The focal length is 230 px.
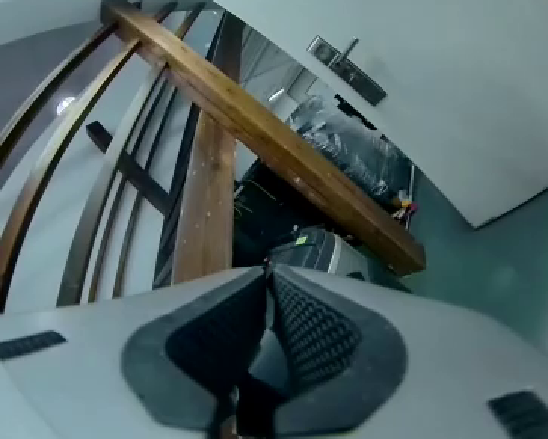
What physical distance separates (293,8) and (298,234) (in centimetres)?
87.8

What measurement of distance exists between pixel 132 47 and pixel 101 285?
1.752 meters

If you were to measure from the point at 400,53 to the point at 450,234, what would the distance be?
99.2 cm

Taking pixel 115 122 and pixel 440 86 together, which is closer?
pixel 440 86

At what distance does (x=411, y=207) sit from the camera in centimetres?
143.4

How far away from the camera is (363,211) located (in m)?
1.052

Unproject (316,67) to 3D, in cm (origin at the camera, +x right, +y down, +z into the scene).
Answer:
(16.8, -56.9, 72.8)

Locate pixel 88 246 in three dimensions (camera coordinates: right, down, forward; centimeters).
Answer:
(-47.6, 9.6, 51.0)

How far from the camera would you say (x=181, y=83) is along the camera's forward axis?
3.066 feet

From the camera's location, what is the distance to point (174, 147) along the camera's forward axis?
2.371 meters

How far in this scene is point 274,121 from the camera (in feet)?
3.263

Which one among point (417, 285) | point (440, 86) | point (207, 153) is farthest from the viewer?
point (417, 285)

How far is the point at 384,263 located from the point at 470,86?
37.18 inches

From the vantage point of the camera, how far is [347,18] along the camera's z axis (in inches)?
21.79

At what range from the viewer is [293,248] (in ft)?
2.959

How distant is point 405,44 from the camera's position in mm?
543

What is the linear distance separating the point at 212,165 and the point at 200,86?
15.50 inches

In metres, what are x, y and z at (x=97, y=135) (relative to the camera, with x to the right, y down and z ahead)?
(-1.803, -0.758, 1.844)

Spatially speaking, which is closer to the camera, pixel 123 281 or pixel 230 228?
pixel 230 228

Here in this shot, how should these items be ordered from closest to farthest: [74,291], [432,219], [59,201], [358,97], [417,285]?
[74,291]
[358,97]
[417,285]
[432,219]
[59,201]

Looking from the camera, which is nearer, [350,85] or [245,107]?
[350,85]

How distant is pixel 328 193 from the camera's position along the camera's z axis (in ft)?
3.417

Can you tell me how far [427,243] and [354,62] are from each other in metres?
1.085
